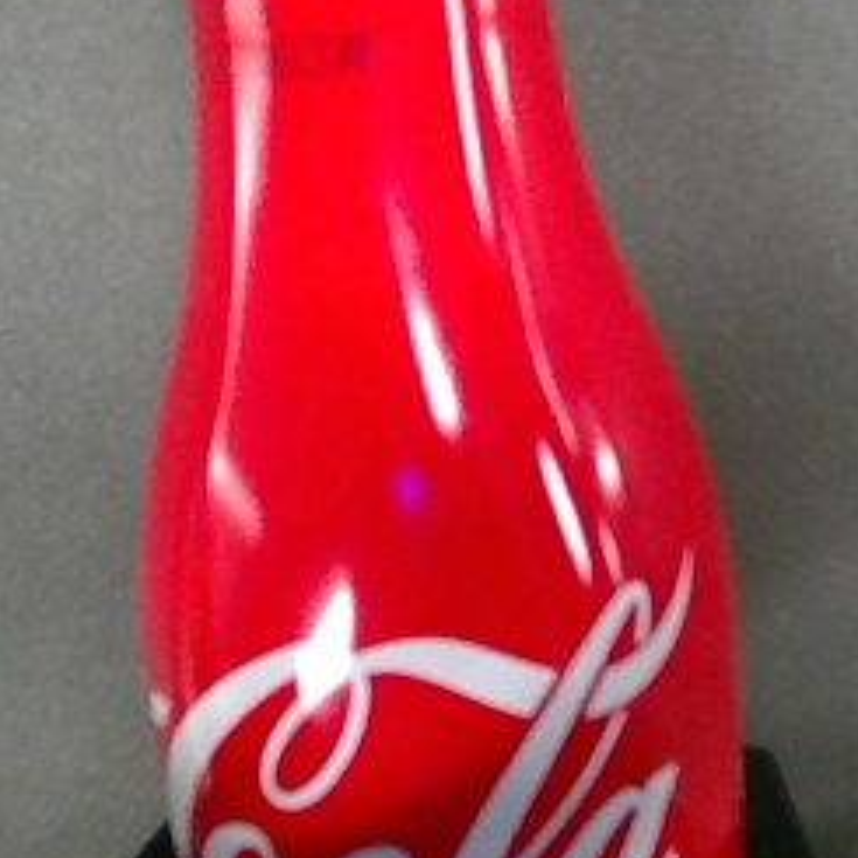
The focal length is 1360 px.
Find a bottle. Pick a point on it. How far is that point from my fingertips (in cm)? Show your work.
Where the fingertips would meet: at (480, 812), depth ~ 15.5 cm
Bottle: at (436, 593), depth ~ 9.7 cm
Ahead = object depth - fingertip depth = 9.7 - 15.5 = -5.8 cm
Right of the fingertips ~ 0.0 cm
Down from the fingertips ~ -3.6 cm
Straight-line distance = sqrt(ahead**2 + right**2 + down**2) = sqrt((-5.8)**2 + 0.0**2 + (-3.6)**2) = 6.8 cm
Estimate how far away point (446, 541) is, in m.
0.096
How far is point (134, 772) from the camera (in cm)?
14.4
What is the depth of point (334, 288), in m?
0.096
